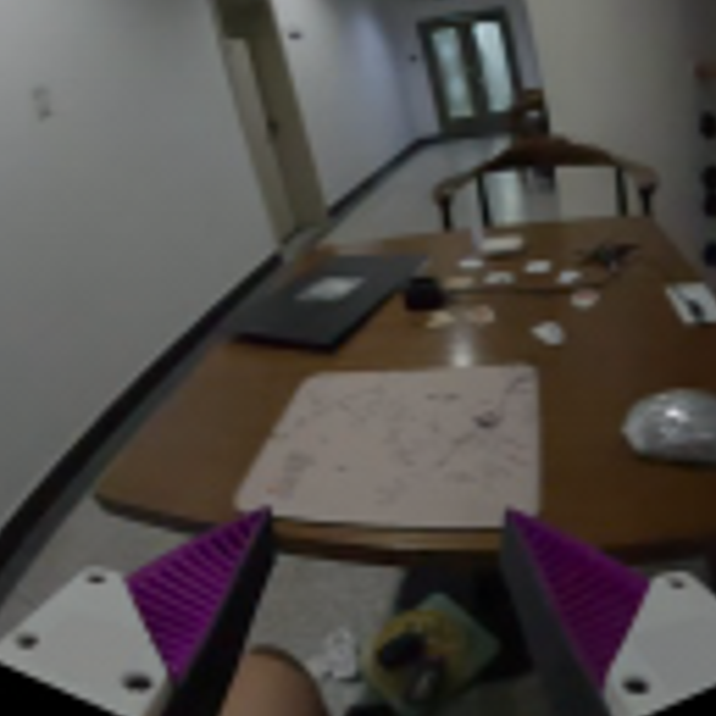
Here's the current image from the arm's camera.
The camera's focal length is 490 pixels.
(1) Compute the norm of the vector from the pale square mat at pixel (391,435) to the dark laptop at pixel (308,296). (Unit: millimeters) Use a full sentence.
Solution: Taking depth into account, the pale square mat at pixel (391,435) and the dark laptop at pixel (308,296) are 380 mm apart.
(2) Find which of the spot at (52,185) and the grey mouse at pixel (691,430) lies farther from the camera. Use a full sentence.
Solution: For the spot at (52,185) versus the grey mouse at pixel (691,430), the deeper object is the spot at (52,185).
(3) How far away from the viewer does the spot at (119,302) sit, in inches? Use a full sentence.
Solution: Looking through the camera, the spot at (119,302) is about 83.3 in away.
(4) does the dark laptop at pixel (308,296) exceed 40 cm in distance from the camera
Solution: Yes.
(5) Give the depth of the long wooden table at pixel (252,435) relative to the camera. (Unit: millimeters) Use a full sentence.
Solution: The long wooden table at pixel (252,435) lies at roughly 512 mm from the camera.
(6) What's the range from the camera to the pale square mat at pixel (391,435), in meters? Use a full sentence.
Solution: From the viewpoint of this photo, the pale square mat at pixel (391,435) is 0.457 m away.
